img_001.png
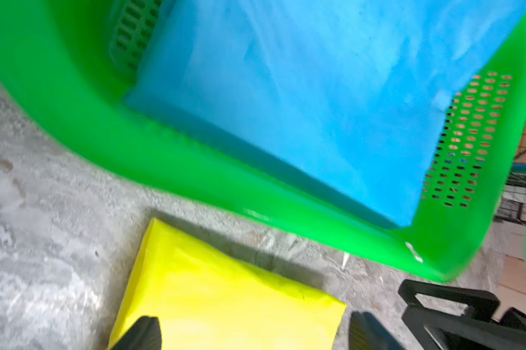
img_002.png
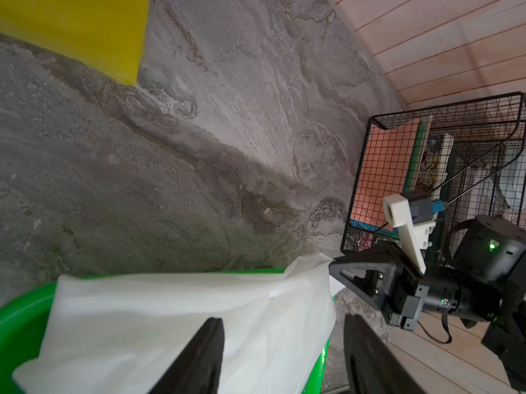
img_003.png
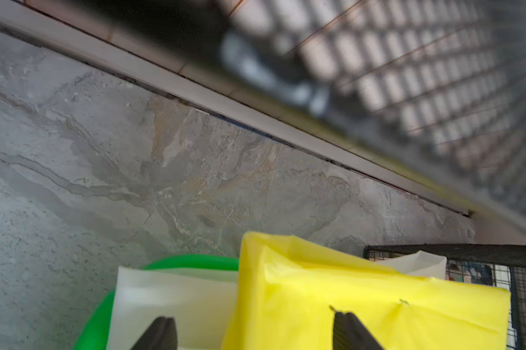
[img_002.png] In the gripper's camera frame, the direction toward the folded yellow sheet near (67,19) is up.
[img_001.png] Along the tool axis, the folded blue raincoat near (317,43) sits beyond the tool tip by 10.6 centimetres.
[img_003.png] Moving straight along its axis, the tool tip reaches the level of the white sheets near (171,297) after 4.0 centimetres.
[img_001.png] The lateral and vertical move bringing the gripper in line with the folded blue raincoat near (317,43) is 3.4 centimetres right and 6.9 centimetres up.
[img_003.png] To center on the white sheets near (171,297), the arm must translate left.
